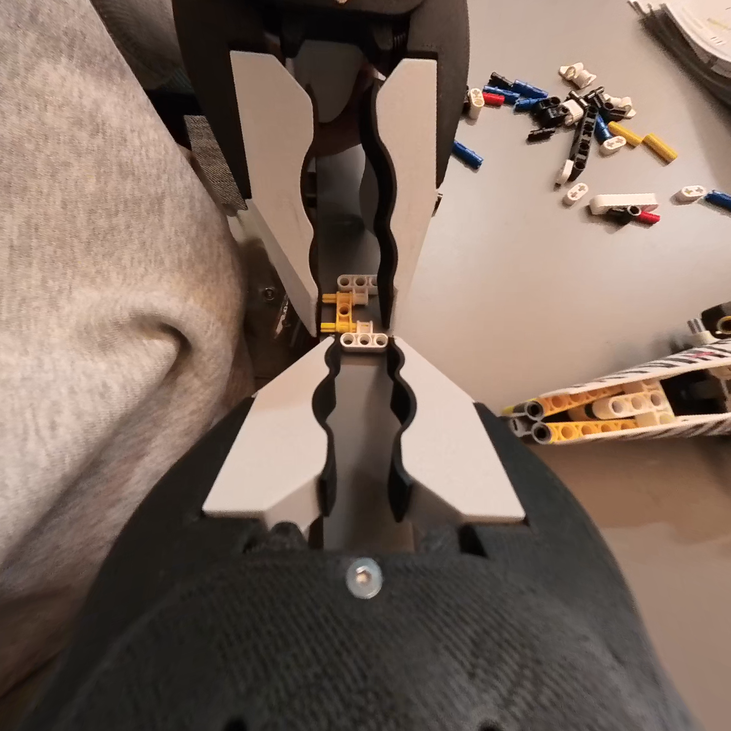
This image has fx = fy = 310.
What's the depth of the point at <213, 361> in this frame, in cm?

I'd estimate 13.5 cm.

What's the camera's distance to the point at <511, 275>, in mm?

The point at <511, 275> sits about 172 mm away.

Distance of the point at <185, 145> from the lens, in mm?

The point at <185, 145> sits about 264 mm away.

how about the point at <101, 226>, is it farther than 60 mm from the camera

yes

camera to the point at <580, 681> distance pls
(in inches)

Approximately 1.6 in.

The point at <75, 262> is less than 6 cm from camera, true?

no

